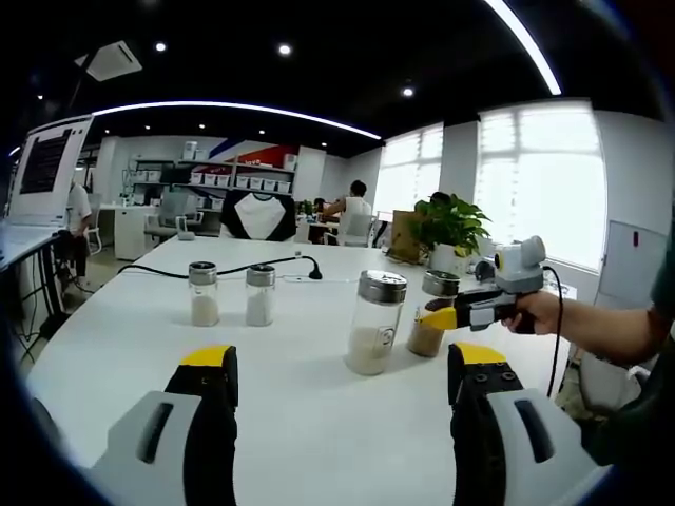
- closest to cam between the point at (439, 405) and the point at (422, 349)?
= point at (439, 405)
- Measure the point at (363, 300) to the point at (208, 140), straight line. In millimeters, please. Leave out the unit.
= 5745
- Give me the range from the camera to the point at (180, 281). In millimeters, please. Leave out the unit.
= 386
- I'd like to know the distance between the point at (439, 405) and the point at (454, 143). In millimeters, please. Leave out the unit.
= 3269
- How much further from the lens than the point at (397, 260) is the point at (454, 143)? In millimeters, please. Leave out the unit.
= 1532
- Length of the straight line joining the point at (397, 260) and the point at (180, 281)? In millimeters, please. Leave out the unit.
= 916
- Is the point at (363, 300) more in the foreground than the point at (208, 140)?
= yes
